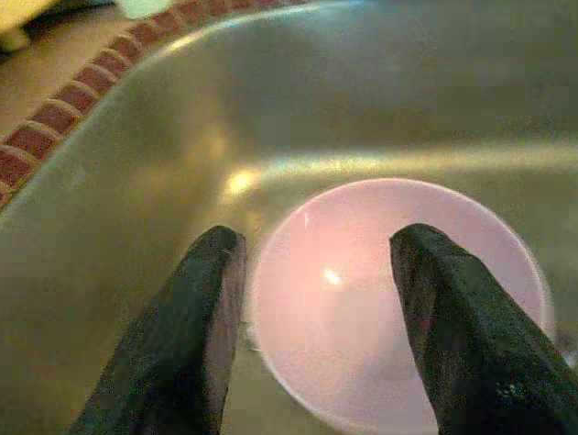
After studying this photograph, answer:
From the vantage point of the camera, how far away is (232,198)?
1.033 feet

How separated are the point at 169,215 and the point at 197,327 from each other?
225 millimetres

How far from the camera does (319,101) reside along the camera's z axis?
28.0 cm

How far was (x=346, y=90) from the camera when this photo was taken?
26.9 cm

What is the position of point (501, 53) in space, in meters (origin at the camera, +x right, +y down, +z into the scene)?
(0.136, -0.105, 0.231)

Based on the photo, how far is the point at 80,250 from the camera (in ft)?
0.649

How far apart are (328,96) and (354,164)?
0.208ft

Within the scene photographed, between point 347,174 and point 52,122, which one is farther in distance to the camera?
point 347,174

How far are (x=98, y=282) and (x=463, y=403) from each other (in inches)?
7.95

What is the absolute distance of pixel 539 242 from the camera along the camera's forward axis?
10.24 inches

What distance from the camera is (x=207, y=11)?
0.255 m

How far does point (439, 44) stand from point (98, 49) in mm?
220

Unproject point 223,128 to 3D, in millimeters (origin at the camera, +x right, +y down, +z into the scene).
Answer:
(-52, -71, 290)

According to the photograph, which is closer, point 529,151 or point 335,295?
point 335,295

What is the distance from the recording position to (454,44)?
9.17 inches

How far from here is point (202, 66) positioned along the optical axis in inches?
10.20

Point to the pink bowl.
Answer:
(391,291)
